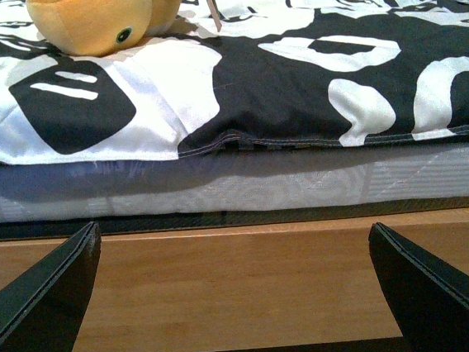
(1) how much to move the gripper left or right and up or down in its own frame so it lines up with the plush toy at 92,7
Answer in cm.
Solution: Go 9.4 cm to the left and 4.7 cm up.
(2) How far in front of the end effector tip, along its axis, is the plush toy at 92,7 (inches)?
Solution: The plush toy at 92,7 is 7.7 in ahead.
